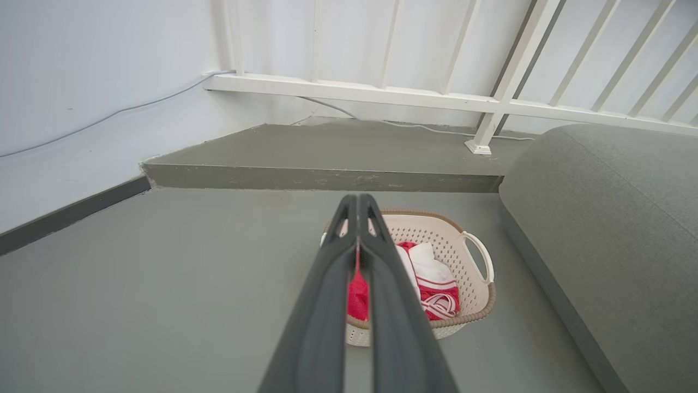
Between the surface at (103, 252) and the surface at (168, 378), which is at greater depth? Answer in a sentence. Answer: In this photo, of the surface at (103, 252) and the surface at (168, 378), the more distant one is the surface at (103, 252).
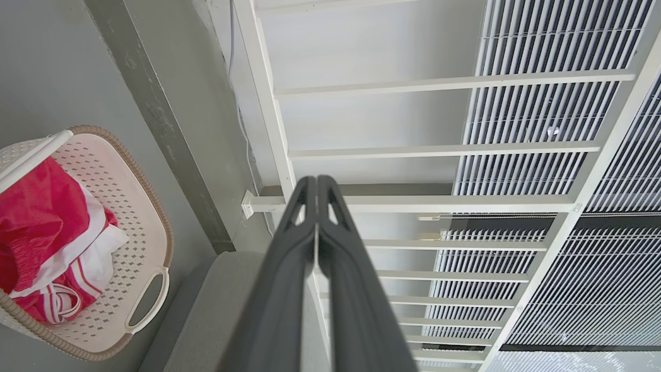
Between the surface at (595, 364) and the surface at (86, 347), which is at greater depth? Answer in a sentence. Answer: In this photo, of the surface at (595, 364) and the surface at (86, 347), the more distant one is the surface at (595, 364).
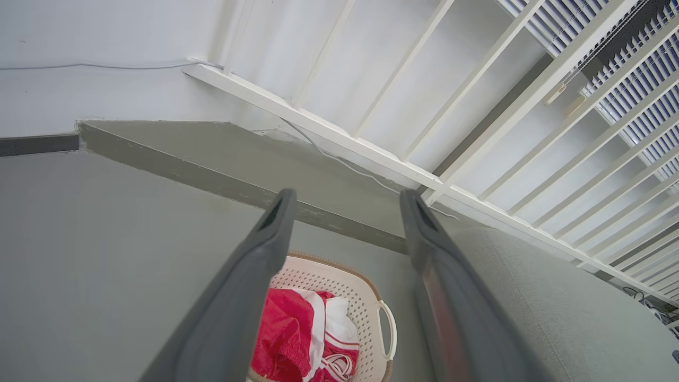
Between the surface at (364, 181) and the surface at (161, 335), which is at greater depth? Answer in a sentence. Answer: In this photo, of the surface at (364, 181) and the surface at (161, 335), the more distant one is the surface at (364, 181).
